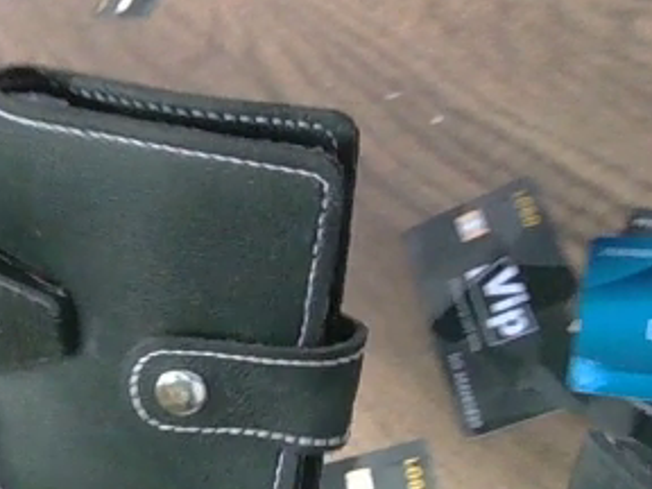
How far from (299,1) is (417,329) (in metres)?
0.19

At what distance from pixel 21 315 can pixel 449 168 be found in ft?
0.72

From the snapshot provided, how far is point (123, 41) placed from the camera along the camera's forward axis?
0.50m

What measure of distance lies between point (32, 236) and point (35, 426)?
0.05 metres

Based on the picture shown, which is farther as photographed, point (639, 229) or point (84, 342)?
point (639, 229)

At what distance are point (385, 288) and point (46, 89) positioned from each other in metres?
0.20

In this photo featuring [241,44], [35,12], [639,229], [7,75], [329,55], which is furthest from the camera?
[35,12]

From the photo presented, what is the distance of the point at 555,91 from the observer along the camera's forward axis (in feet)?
1.16

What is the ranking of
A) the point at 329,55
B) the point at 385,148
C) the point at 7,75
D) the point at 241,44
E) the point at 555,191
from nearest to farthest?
the point at 7,75, the point at 555,191, the point at 385,148, the point at 329,55, the point at 241,44

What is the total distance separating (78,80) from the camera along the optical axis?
0.549ft

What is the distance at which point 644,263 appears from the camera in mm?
308

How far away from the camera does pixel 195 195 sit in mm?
157

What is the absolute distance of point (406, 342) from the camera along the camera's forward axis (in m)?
0.34

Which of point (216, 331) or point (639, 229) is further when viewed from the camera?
point (639, 229)

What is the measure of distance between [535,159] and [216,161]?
0.706 ft

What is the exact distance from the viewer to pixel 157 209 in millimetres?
160

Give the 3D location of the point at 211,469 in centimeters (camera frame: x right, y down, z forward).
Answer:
(-2.4, 4.6, 18.3)

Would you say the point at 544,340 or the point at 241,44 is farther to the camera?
the point at 241,44

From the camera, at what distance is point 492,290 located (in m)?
0.33

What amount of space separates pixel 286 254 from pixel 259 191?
0.01 metres

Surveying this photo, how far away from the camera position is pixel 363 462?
32.7 centimetres

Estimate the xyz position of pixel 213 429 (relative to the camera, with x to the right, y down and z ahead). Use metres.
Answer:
(-0.023, 0.037, 0.178)

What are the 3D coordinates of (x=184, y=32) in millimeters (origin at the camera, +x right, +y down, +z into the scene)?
(-78, -117, 478)
